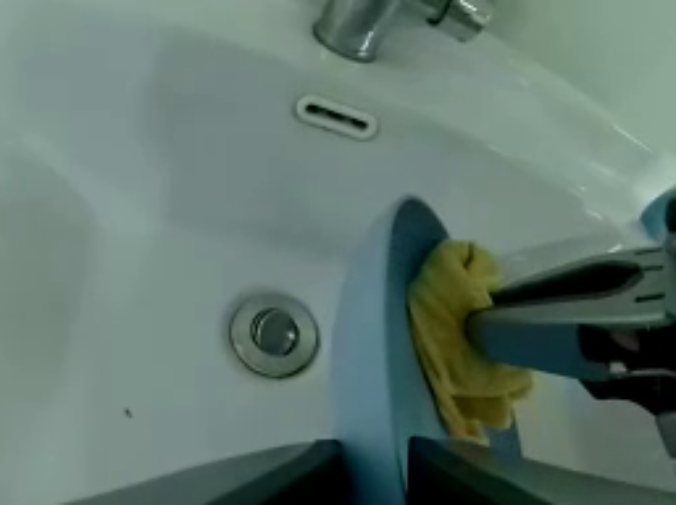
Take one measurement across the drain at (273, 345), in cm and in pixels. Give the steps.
True span ≈ 5.9 cm
Opposite edges: (273, 293), (273, 377)
Apparent span = 377 − 293 = 84 px
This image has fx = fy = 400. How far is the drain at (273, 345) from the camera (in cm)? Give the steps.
Distance from the camera = focal length × true span / apparent span = 400 × 5.9 / 84 = 28.1 cm
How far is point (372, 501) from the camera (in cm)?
9.6
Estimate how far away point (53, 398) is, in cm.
18.1
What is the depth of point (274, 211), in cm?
28.0
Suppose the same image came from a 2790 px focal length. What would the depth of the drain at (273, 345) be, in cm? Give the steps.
Distance from the camera = focal length × true span / apparent span = 2790 × 5.9 / 84 = 196.0 cm
